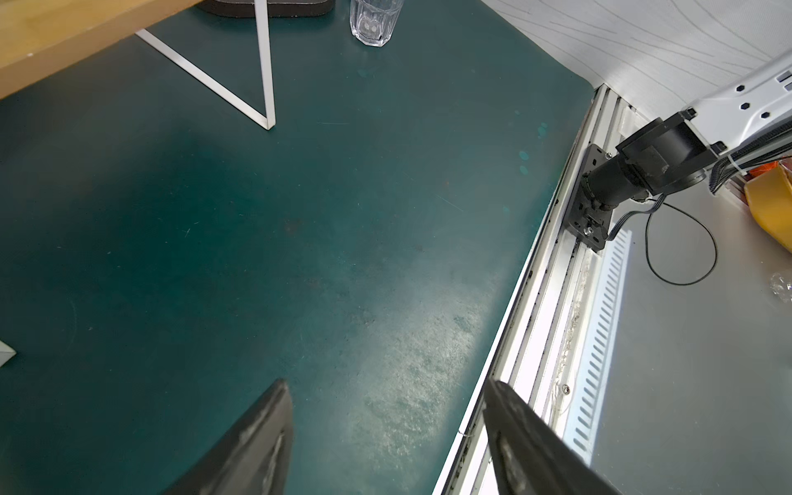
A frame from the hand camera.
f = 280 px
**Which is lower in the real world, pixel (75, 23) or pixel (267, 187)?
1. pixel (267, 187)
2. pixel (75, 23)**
1

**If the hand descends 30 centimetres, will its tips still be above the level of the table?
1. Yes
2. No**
2

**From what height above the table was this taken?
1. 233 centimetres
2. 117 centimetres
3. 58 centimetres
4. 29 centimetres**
4

